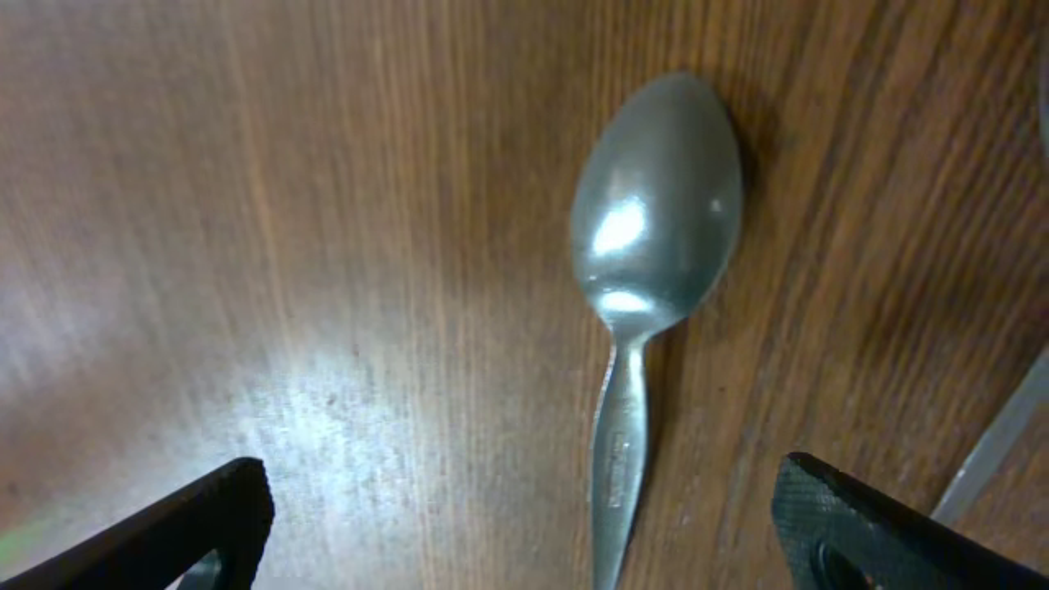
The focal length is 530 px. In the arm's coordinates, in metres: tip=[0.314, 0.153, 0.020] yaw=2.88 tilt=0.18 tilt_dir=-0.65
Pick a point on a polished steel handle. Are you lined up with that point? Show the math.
Polished steel handle: pixel (620, 431)
Where the gripper would land: (543, 394)
Offset right in the image ≈ 0.018 m
Offset up in the image ≈ 0.000 m
Image right, in the arm's axes = (cos(yaw), sin(yaw)) = (cos(2.88), sin(2.88)) = (-0.966, 0.259)
Image up, in the arm's axes = (-sin(yaw), cos(yaw)) = (-0.259, -0.966)
Move = offset right × image right + offset up × image up = 0.018 × (-0.966, 0.259) + 0.000 × (-0.259, -0.966) = (-0.017, 0.005) m
Target = tip + move = (0.314, 0.153) + (-0.017, 0.005) = (0.297, 0.158) m
Length of the move = √((-0.017)² + 0.005²) = 0.018 m
Lined up (within 0.02 m)? 0.018 < 0.02, so yes
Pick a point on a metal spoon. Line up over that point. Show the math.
Metal spoon: pixel (658, 210)
Where the gripper would land: (543, 394)
Offset right in the image ≈ 0.020 m
Offset up in the image ≈ 0.048 m
Image right, in the arm's axes = (cos(yaw), sin(yaw)) = (cos(2.88), sin(2.88)) = (-0.966, 0.259)
Image up, in the arm's axes = (-sin(yaw), cos(yaw)) = (-0.259, -0.966)
Move = offset right × image right + offset up × image up = 0.020 × (-0.966, 0.259) + 0.048 × (-0.259, -0.966) = (-0.032, -0.041) m
Target = tip + move = (0.314, 0.153) + (-0.032, -0.041) = (0.282, 0.112) m
Length of the move = √((-0.032)² + (-0.041)²) = 0.052 m
Lined up already (within 0.02 m)? 0.052 ≥ 0.02, so no
